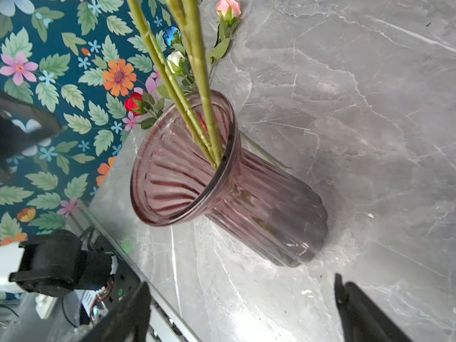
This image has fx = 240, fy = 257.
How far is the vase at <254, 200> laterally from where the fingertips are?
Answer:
I'd say 0.012 m to the right.
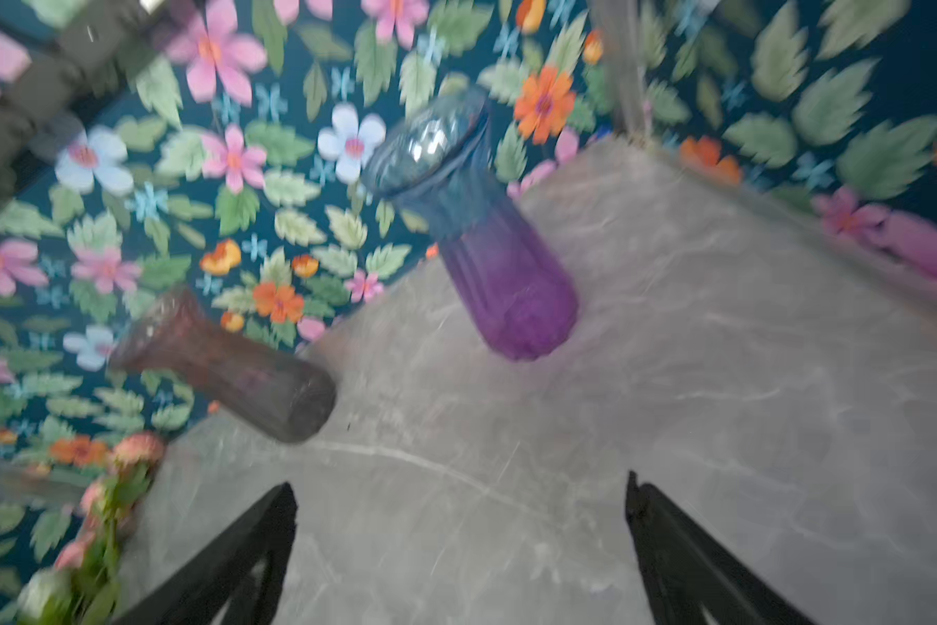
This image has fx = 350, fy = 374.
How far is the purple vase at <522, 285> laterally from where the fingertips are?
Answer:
I'd say 0.054 m to the right.
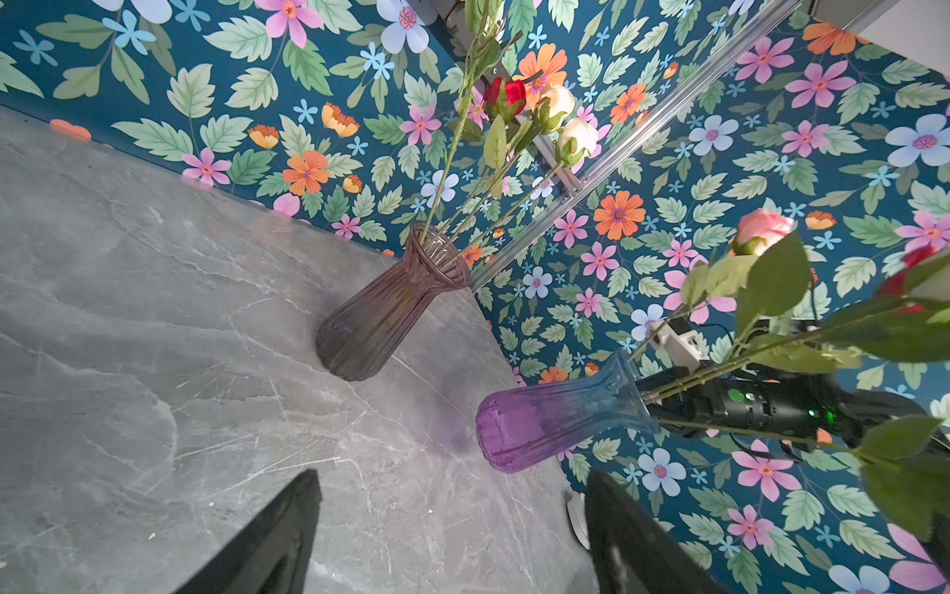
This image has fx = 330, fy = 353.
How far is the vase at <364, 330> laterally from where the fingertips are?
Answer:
I'd say 0.122 m to the left.
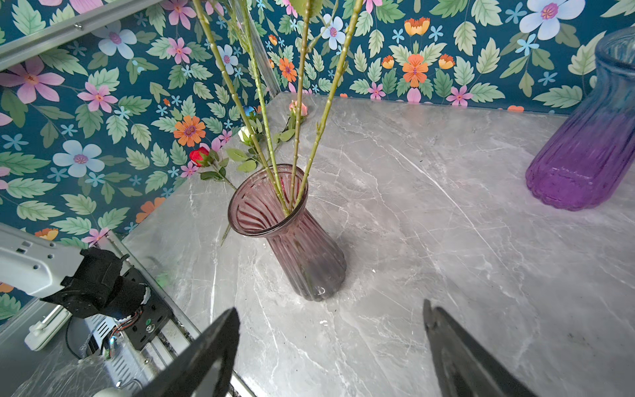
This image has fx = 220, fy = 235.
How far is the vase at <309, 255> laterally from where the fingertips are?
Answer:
I'd say 0.026 m to the left.
